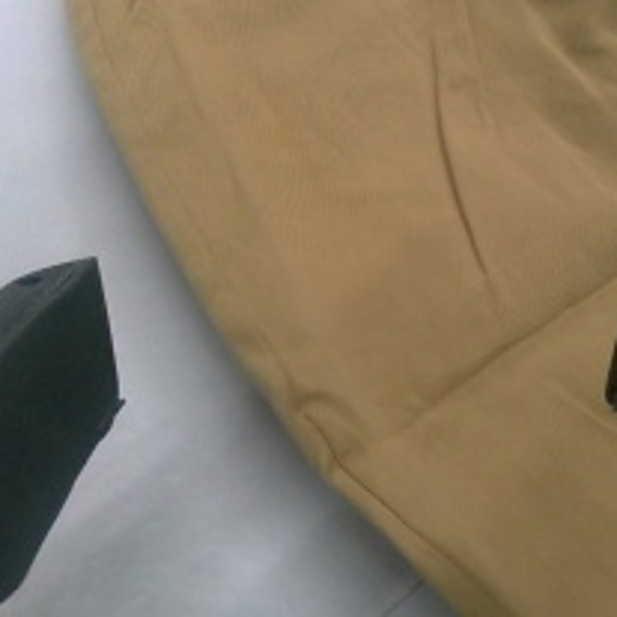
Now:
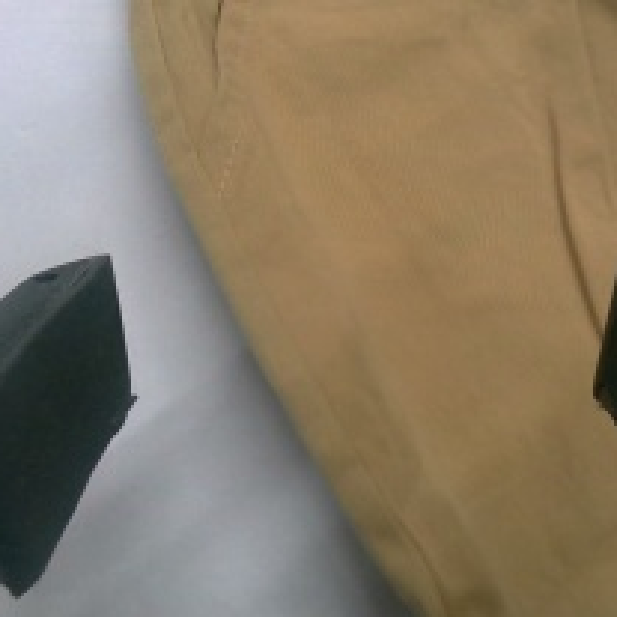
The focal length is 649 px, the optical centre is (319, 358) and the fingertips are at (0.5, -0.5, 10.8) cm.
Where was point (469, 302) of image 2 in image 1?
[353, 194]
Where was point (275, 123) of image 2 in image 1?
[191, 54]
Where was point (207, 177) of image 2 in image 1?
[140, 121]
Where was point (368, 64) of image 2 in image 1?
[273, 5]
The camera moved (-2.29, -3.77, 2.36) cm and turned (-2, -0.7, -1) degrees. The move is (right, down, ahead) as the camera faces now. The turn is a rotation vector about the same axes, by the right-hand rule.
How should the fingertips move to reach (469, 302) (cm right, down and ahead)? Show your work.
In image 1: (353, 194)
Lens distortion: small
Without the rotation = (353, 194) rotated by (2, 0.7, 1) degrees = (364, 170)
Shift in y = 170 − 302 = -132 px
Pixels from centre = 170 − 358 = -188 px
Depth = (focal length × move down − pixels from centre × move ahead) ÷ shift = (649 × (-3.77) − (-188) × 2.36) ÷ (-132) = (-2446.73 − (-443.68)) ÷ (-132) = -2003.05 ÷ (-132) = 15.2 cm
Right of the camera = (x − centre x) × depth ÷ focal length = (469 − 319) × 15.2 ÷ 649 = 3.5 cm
Down from the camera = (y − centre y) × depth ÷ focal length = (302 − 358) × 15.2 ÷ 649 = -1.3 cm
Offset = (right, down, depth) − fingertips = (3.5, -1.3, 15.2) − (0.5, -0.5, 10.8) = (3.0, -0.8, 4.4) cm
Between the fingers? no
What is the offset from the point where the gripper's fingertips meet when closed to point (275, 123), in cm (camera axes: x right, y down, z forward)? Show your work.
In image 1: (191, 54)
Lens distortion: small
Without the rotation = (191, 54) rotated by (2, 0.7, 1) degrees = (203, 24)
Shift in y = 24 − 123 = -99 px
Pixels from centre = 24 − 358 = -334 px
Depth = (focal length × move down − pixels from centre × move ahead) ÷ shift = (649 × (-3.77) − (-334) × 2.36) ÷ (-99) = (-2446.73 − (-788.24)) ÷ (-99) = -1658.49 ÷ (-99) = 16.8 cm
Right of the camera = (x − centre x) × depth ÷ focal length = (275 − 319) × 16.8 ÷ 649 = -1.1 cm
Down from the camera = (y − centre y) × depth ÷ focal length = (123 − 358) × 16.8 ÷ 649 = -6.1 cm
Offset = (right, down, depth) − fingertips = (-1.1, -6.1, 16.8) − (0.5, -0.5, 10.8) = (-1.6, -5.6, 6.0) cm
Between the fingers? no
